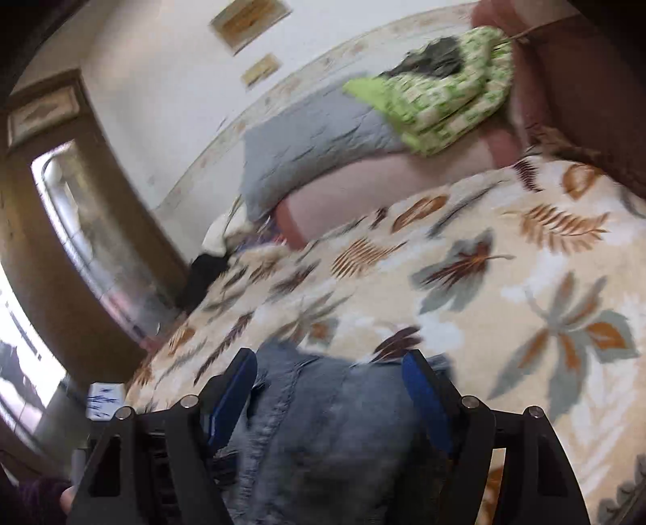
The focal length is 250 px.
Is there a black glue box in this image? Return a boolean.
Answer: False
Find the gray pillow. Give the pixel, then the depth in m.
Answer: (315, 141), 0.632 m
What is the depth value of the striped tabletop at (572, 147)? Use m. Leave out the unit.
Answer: Not in view.
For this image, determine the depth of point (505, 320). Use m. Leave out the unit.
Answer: 0.199
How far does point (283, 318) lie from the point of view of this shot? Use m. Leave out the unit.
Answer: 0.463
